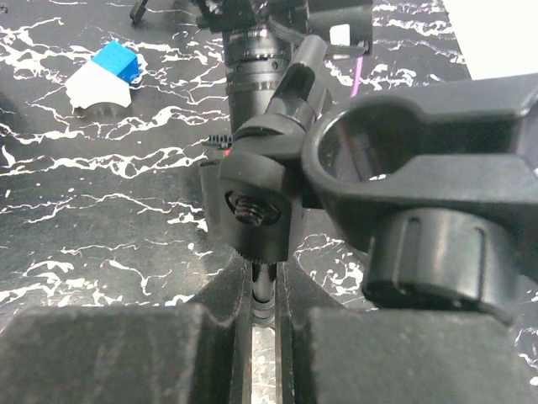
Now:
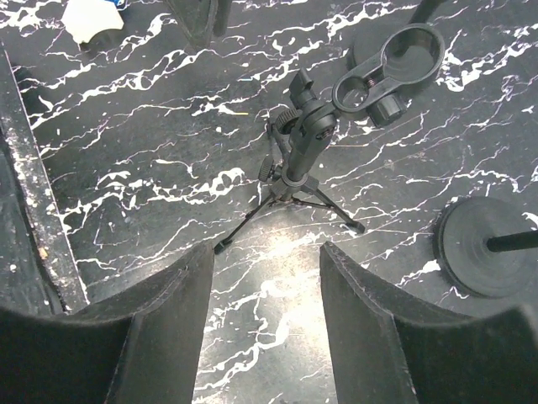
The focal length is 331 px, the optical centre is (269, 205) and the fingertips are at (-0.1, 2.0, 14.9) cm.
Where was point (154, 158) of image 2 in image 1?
[108, 258]
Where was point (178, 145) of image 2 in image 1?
[141, 250]
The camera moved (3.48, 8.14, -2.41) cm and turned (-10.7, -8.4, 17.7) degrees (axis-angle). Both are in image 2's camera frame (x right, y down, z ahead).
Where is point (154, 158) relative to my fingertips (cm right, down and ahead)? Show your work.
Same point in image 1: (108, 258)
Lens distortion: small
Corrected for the turn = (108, 258) rotated by (10.7, 8.4, -17.7) degrees = (179, 231)
Shift in y = 231 - 158 = 73 px
Pixels from centre = 231 - 205 = 26 px
Depth = (focal length · move down - pixels from centre · move ahead) / shift = (331 · 8.14 - 26 · (-2.41)) / 73 = (2694.34 - (-62.66)) / 73 = 2757 / 73 = 37.8 cm
Right of the camera = (x - centre x) · depth / focal length = (154 - 269) · 37.8 / 331 = -13.1 cm
Down from the camera = (y - centre y) · depth / focal length = (158 - 205) · 37.8 / 331 = -5.4 cm
From the fingertips = (right, down, depth) - fingertips = (-13.1, -5.4, 37.8) - (-0.1, 2.0, 14.9) = (-13.0, -7.4, 22.9) cm
If I closed now, would that point be between the fingertips? no
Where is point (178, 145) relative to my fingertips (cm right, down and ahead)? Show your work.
Same point in image 1: (141, 250)
Lens distortion: small
Corrected for the turn = (141, 250) rotated by (10.7, 8.4, -17.7) degrees = (204, 216)
Shift in y = 216 - 145 = 71 px
Pixels from centre = 216 - 205 = 11 px
Depth = (focal length · move down - pixels from centre · move ahead) / shift = (331 · 8.14 - 11 · (-2.41)) / 71 = (2694.34 - (-26.51)) / 71 = 2720.85 / 71 = 38.3 cm
Right of the camera = (x - centre x) · depth / focal length = (178 - 269) · 38.3 / 331 = -10.5 cm
Down from the camera = (y - centre y) · depth / focal length = (145 - 205) · 38.3 / 331 = -6.9 cm
From the fingertips = (right, down, depth) - fingertips = (-10.5, -6.9, 38.3) - (-0.1, 2.0, 14.9) = (-10.4, -8.9, 23.4) cm
If I closed now, would that point be between the fingertips? no
